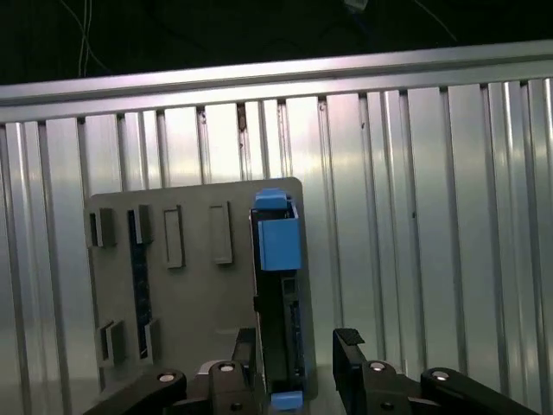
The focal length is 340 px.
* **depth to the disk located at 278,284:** 7.2 inches
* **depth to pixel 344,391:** 4.9 inches
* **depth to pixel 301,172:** 13.3 inches
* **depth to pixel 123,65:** 46.4 inches
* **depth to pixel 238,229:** 12.9 inches
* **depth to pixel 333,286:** 13.4 inches
